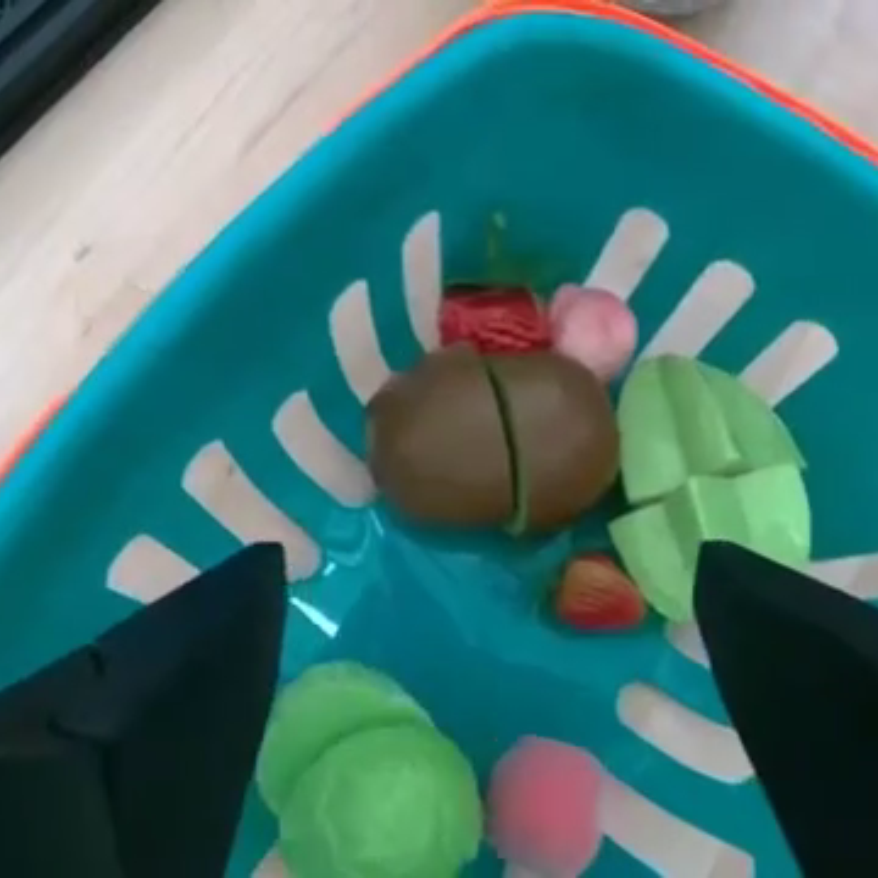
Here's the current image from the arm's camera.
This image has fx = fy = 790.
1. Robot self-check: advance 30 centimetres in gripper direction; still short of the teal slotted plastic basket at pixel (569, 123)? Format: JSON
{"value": false}
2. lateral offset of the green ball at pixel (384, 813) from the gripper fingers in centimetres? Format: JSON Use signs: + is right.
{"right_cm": -1.9}
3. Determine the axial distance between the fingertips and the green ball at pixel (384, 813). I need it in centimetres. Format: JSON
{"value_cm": 3.8}
